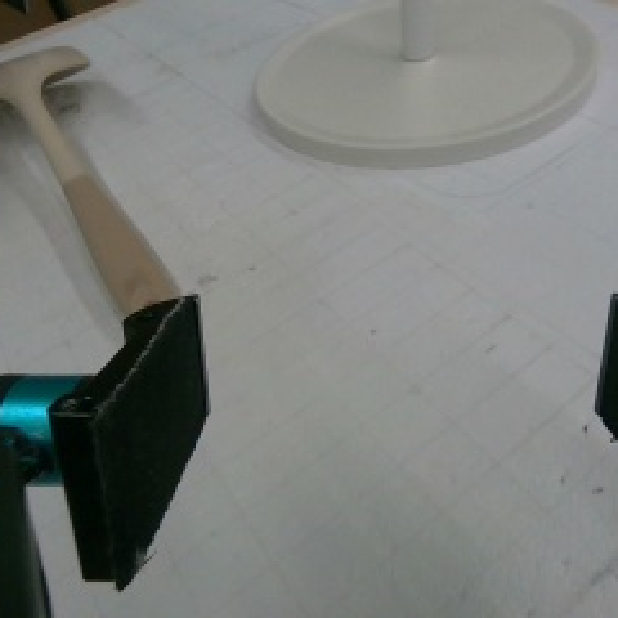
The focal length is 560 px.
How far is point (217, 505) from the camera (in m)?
0.176
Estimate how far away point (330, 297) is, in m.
0.232
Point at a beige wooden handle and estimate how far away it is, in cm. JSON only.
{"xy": [135, 274], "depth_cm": 23.4}
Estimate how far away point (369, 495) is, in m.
0.172
